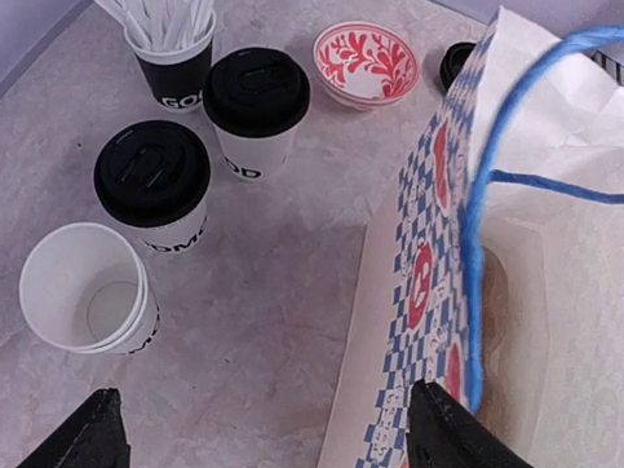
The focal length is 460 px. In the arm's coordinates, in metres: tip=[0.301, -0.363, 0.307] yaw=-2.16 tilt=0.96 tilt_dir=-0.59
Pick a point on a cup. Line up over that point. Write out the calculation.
Cup: pixel (257, 91)
Spot straight below the gripper: (264, 417)
Gap right in the image: about -0.002 m
Gap up in the image: about 0.238 m
Image right, in the arm's axes = (cos(yaw), sin(yaw)) = (cos(-2.16), sin(-2.16)) = (-0.556, -0.831)
Image up, in the arm's axes = (-sin(yaw), cos(yaw)) = (0.831, -0.556)
Move = gap right * image right + gap up * image up = -0.002 * (-0.556, -0.831) + 0.238 * (0.831, -0.556) = (0.199, -0.131) m
Goal = tip + move = (0.301, -0.363) + (0.199, -0.131) = (0.500, -0.494) m
Distance to move = sqrt(0.199^2 + (-0.131)^2) = 0.238 m
Already lined up (within 0.02 m)? 0.238 >= 0.02, so no
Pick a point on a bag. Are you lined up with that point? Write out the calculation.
Bag: pixel (571, 352)
Spot straight below the gripper: (264, 417)
Gap right in the image: about 0.223 m
Gap up in the image: about 0.018 m
Image right, in the arm's axes = (cos(yaw), sin(yaw)) = (cos(-2.16), sin(-2.16)) = (-0.556, -0.831)
Image up, in the arm's axes = (-sin(yaw), cos(yaw)) = (0.831, -0.556)
Move = gap right * image right + gap up * image up = 0.223 * (-0.556, -0.831) + 0.018 * (0.831, -0.556) = (-0.109, -0.195) m
Goal = tip + move = (0.301, -0.363) + (-0.109, -0.195) = (0.192, -0.558) m
Distance to move = sqrt((-0.109)^2 + (-0.195)^2) = 0.223 m
Lined up (within 0.02 m)? 0.223 >= 0.02, so no
